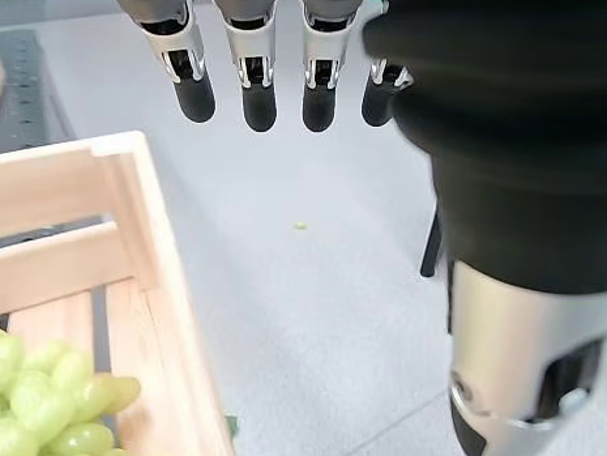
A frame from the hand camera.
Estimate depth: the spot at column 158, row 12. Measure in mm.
105 mm
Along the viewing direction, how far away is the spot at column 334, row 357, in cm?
95.4 cm
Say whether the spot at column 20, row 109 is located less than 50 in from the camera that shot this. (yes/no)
Yes
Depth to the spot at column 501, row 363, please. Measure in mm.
68 mm
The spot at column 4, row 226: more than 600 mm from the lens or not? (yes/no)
No
